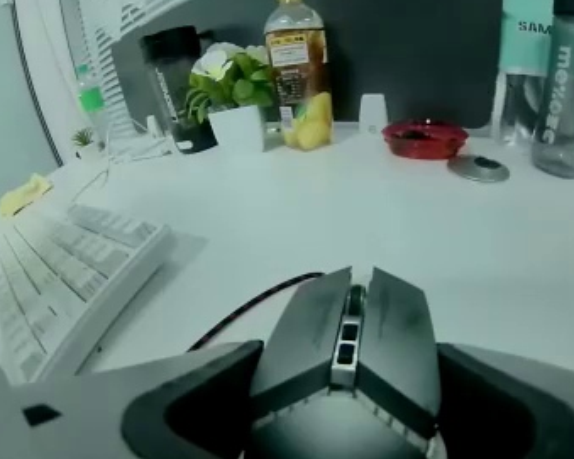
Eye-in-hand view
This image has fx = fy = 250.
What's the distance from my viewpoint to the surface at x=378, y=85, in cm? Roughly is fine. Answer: Roughly 30 centimetres.
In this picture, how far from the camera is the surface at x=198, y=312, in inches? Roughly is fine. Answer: About 6 inches from the camera.
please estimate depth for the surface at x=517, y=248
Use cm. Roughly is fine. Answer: I'd say 13 centimetres.
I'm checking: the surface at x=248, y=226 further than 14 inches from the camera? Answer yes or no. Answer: no
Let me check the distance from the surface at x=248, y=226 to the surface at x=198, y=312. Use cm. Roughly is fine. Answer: It's about 8 centimetres.
